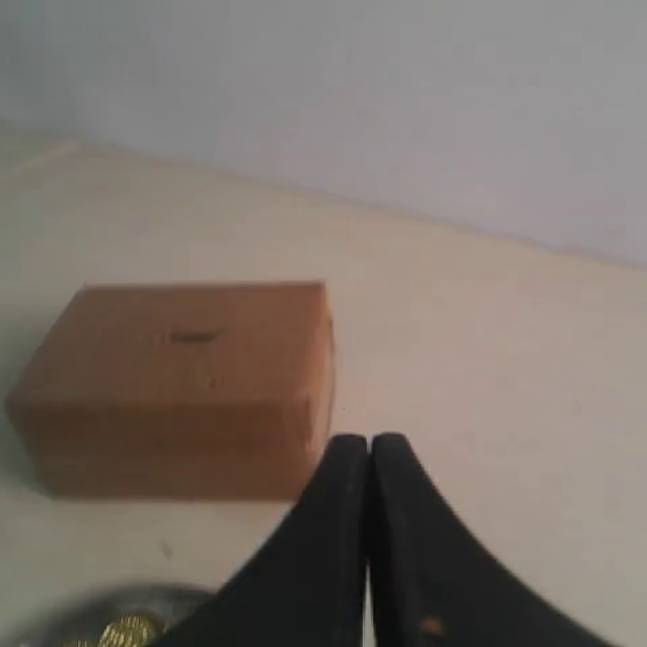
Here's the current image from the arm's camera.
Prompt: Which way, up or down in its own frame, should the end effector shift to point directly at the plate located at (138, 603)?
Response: It's down.

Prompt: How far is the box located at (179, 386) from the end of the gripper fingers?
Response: Distance is 32.1 cm.

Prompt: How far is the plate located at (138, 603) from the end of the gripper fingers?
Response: Distance is 34.9 cm.

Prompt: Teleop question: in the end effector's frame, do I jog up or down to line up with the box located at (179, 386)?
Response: Move the gripper down.

